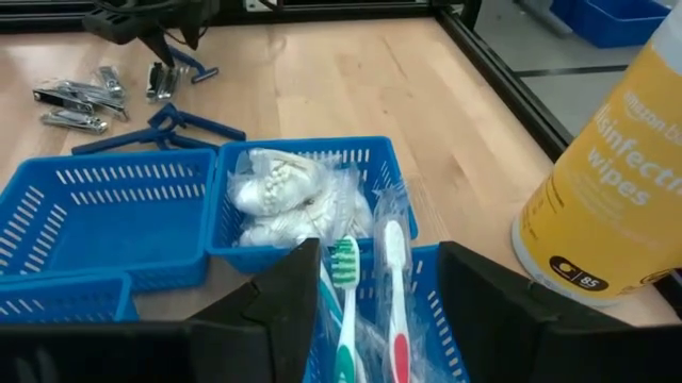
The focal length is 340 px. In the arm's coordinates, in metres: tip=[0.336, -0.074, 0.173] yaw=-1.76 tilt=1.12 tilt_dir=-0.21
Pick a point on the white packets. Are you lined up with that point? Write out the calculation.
White packets: at (283, 197)
Spot straight below the gripper: (355, 364)
Gap right in the image ≈ -0.049 m
Gap up in the image ≈ 0.100 m
Image right, in the arm's axes = (cos(yaw), sin(yaw)) = (cos(-1.76), sin(-1.76)) = (-0.188, -0.982)
Image up, in the arm's axes = (-sin(yaw), cos(yaw)) = (0.982, -0.188)
Move = gap right · image right + gap up · image up = -0.049 · (-0.188, -0.982) + 0.100 · (0.982, -0.188) = (0.107, 0.029) m
Target = tip + move = (0.336, -0.074) + (0.107, 0.029) = (0.443, -0.045) m
Length of the move = √(0.107² + 0.029²) = 0.111 m
Lined up (within 0.02 m)? 0.111 ≥ 0.02, so no
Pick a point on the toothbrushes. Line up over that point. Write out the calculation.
Toothbrushes: at (346, 266)
Spot straight below the gripper: (355, 364)
Gap right in the image ≈ -0.006 m
Gap up in the image ≈ 0.046 m
Image right, in the arm's axes = (cos(yaw), sin(yaw)) = (cos(-1.76), sin(-1.76)) = (-0.188, -0.982)
Image up, in the arm's axes = (-sin(yaw), cos(yaw)) = (0.982, -0.188)
Move = gap right · image right + gap up · image up = -0.006 · (-0.188, -0.982) + 0.046 · (0.982, -0.188) = (0.046, -0.003) m
Target = tip + move = (0.336, -0.074) + (0.046, -0.003) = (0.382, -0.077) m
Length of the move = √(0.046² + (-0.003)²) = 0.046 m
Lined up before the move (within 0.02 m)? 0.046 ≥ 0.02, so no
